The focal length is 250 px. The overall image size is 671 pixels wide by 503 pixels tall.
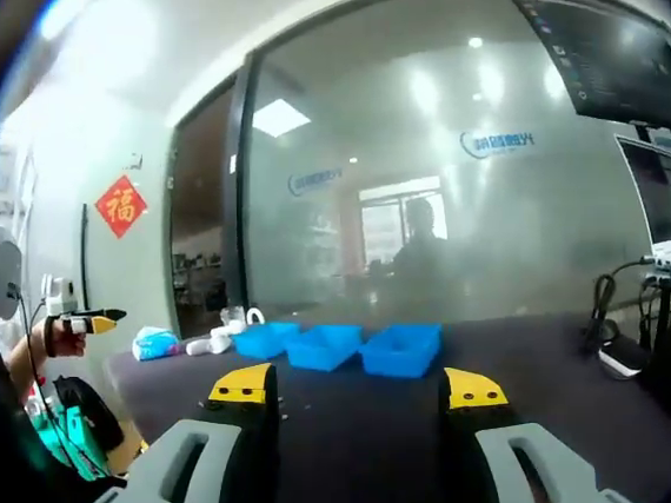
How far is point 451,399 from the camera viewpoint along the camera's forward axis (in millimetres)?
71

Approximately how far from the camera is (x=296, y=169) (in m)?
0.937

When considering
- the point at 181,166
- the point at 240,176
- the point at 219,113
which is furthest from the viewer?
the point at 181,166

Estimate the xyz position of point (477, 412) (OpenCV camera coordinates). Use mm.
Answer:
(46, 54, 60)

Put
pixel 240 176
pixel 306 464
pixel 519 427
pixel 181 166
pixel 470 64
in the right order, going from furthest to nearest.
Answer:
pixel 181 166
pixel 240 176
pixel 470 64
pixel 306 464
pixel 519 427

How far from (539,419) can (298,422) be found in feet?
1.009

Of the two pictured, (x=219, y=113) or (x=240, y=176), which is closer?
(x=240, y=176)

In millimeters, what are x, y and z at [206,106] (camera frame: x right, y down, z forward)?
(-976, -1046, 1427)

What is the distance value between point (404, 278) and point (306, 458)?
0.608 m

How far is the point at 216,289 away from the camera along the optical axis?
4.580 feet

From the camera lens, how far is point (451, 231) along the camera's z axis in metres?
0.665

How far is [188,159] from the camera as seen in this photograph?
1.502 meters

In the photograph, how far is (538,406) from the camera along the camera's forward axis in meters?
0.185

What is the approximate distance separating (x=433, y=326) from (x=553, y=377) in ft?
0.943

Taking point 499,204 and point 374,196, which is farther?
point 374,196

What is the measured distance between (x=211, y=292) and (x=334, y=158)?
113.7cm

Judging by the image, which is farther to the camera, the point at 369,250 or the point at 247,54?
the point at 247,54

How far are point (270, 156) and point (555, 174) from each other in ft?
3.532

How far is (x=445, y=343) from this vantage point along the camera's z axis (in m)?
0.506

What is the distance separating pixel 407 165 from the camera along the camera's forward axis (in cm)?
72.4

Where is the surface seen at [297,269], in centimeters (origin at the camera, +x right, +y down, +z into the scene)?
(-14.5, 6.7, 94.0)

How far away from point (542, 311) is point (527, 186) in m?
0.371

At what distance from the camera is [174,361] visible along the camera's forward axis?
1.642 feet
